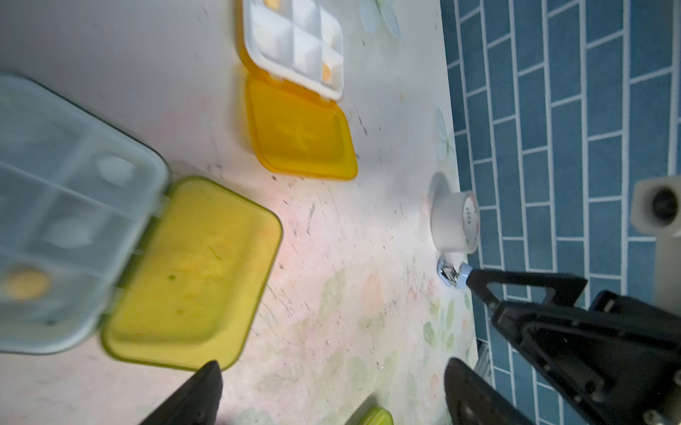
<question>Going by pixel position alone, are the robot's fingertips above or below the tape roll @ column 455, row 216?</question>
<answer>Below</answer>
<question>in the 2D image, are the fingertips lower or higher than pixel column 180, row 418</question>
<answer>Higher</answer>
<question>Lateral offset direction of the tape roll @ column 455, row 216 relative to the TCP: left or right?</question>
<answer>Right</answer>
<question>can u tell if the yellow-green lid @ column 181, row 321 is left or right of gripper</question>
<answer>Left</answer>
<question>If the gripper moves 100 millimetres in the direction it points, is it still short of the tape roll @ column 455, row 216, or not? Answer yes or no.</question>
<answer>Yes</answer>
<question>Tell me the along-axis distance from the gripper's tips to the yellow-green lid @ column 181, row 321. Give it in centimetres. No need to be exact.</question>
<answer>4 centimetres</answer>
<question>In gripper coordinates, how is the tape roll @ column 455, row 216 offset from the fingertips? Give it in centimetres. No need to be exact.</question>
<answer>Right: 18 centimetres / down: 6 centimetres / forward: 26 centimetres</answer>
